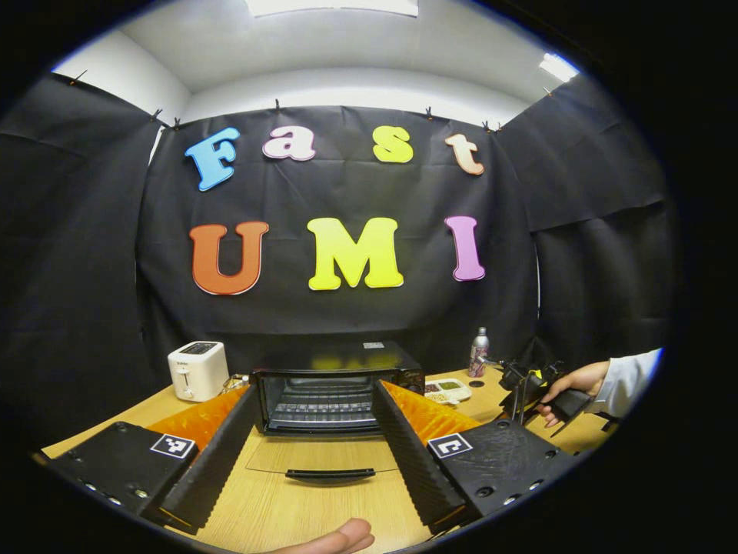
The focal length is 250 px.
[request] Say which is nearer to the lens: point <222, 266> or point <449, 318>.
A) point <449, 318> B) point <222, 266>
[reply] B)
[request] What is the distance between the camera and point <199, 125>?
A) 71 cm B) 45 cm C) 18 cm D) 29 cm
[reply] A)
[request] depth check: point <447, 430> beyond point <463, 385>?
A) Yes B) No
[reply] B)
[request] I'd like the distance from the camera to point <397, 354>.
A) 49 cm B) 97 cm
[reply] A)
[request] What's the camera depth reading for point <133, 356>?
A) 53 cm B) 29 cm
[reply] A)
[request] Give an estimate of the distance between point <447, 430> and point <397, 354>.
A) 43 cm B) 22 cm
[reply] A)
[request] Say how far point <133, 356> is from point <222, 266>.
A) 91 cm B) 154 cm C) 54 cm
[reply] C)
